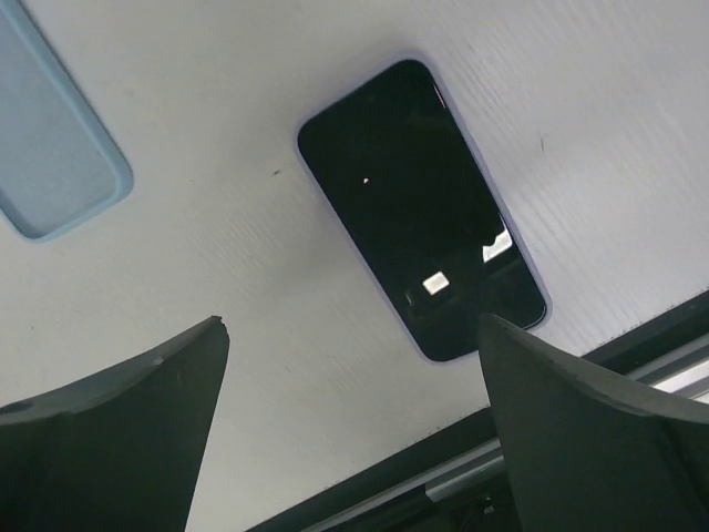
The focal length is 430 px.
Am I right that the dark rail located at x=442, y=488 is closer to the camera than the spot at pixel x=117, y=215, or not? Write 1 for yes and 0 for no.
0

Camera-to-light blue phone case located at x=50, y=139 range in mm? No need to be exact.
226 millimeters

The spot at pixel x=640, y=68 — depth in mm? No need to be exact.
180 millimeters

Is the distance from the camera to the spot at pixel x=298, y=477 smaller than the distance from the camera to the spot at pixel x=625, y=30? Write 1 for yes and 0 for no.
0

Depth estimate for the spot at pixel x=497, y=93, please. (in mm) No need to be exact.
191 millimeters

How far from the camera would you say the spot at pixel x=156, y=343 is in mm? No need to be exact.
270 millimeters

What is the direct line distance between the spot at pixel x=156, y=343 and the light blue phone case located at x=50, y=139 in mm? No need to be exact.
128 millimeters

